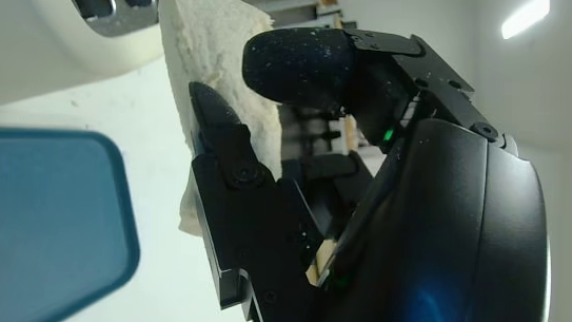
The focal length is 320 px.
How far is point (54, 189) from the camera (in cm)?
29.3
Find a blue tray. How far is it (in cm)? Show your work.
Location: (66, 244)
Edges: (67, 131), (67, 316)
Size in pixels = 316 - 131 = 185 px
Real size ≈ 17.7 cm
Distance from the camera = focal length · real size / size in pixels = 320 · 17.7 / 185 = 30.6 cm
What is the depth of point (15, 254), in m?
0.255
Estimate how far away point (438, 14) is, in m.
4.105
